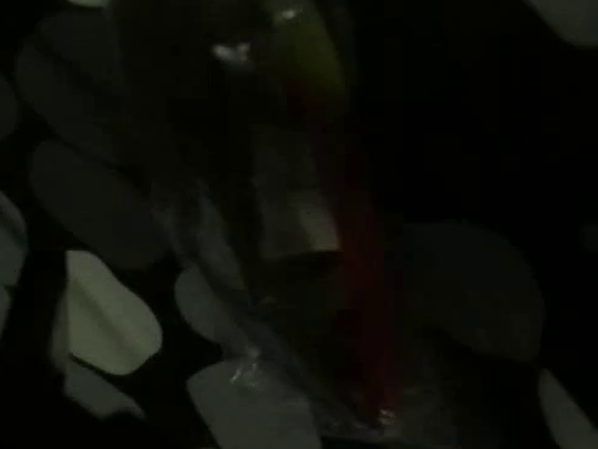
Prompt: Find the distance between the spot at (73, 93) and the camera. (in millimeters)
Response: 208

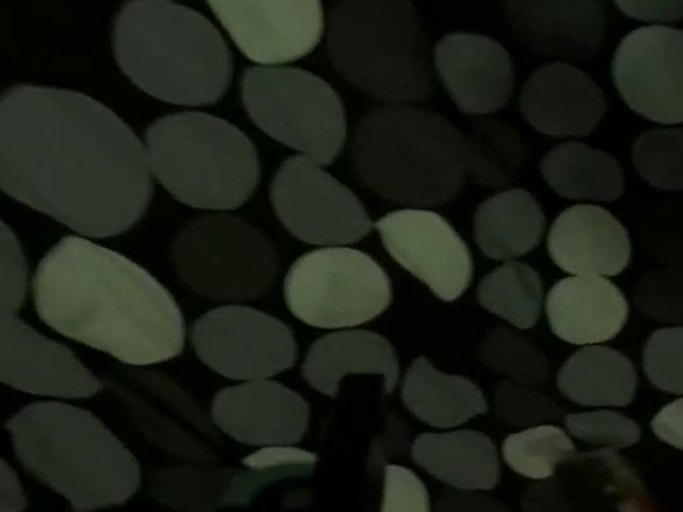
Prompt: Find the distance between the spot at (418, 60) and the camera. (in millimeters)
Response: 431

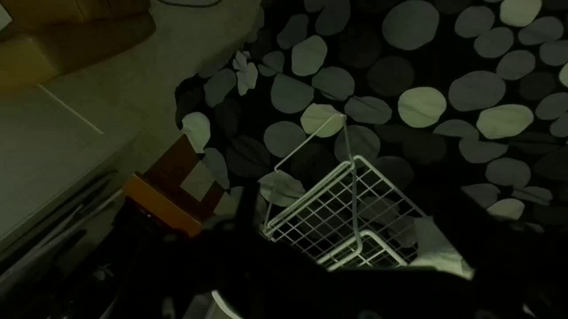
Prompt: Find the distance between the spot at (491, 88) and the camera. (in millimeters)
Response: 558

